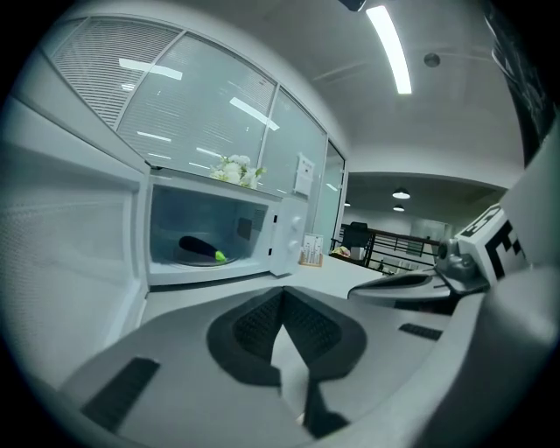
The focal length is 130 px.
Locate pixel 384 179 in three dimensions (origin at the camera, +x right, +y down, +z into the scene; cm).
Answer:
(258.9, -110.0, 272.3)

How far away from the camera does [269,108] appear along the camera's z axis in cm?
104.5

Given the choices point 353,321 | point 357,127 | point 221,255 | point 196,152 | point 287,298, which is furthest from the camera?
point 357,127

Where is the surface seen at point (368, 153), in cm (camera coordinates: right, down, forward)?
(184.4, -147.9, 228.8)

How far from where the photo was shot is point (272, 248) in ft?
1.319

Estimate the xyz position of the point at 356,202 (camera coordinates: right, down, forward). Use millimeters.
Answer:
(2459, -689, 3941)

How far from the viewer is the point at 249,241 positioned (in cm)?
43.3

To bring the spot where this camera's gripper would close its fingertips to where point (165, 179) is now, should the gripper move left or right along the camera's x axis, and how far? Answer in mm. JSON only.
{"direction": "left", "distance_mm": 224}

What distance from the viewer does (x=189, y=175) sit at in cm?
22.2

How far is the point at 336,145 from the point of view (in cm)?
204.1

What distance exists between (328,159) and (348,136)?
1161mm

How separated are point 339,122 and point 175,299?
3.141m

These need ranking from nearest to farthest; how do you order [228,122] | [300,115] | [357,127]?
[228,122]
[300,115]
[357,127]

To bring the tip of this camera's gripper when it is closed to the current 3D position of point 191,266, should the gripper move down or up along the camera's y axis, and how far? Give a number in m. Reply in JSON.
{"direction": "down", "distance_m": 0.050}

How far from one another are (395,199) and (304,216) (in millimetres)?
4353

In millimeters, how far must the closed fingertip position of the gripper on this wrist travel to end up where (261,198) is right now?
275

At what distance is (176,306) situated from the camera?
187 mm

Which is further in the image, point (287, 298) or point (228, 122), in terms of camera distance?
point (228, 122)

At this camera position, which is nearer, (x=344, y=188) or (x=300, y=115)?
(x=300, y=115)

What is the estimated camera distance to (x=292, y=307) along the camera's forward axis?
0.091m

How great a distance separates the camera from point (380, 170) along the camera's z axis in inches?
83.48

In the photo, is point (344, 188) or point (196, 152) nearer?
point (196, 152)

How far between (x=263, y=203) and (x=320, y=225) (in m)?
1.874

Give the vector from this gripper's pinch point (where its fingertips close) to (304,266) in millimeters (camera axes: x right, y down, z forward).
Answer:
(91, 133, 443)

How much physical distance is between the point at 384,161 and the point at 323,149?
56.62 inches

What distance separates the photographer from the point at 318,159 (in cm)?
171.0

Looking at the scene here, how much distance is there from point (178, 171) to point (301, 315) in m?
0.297
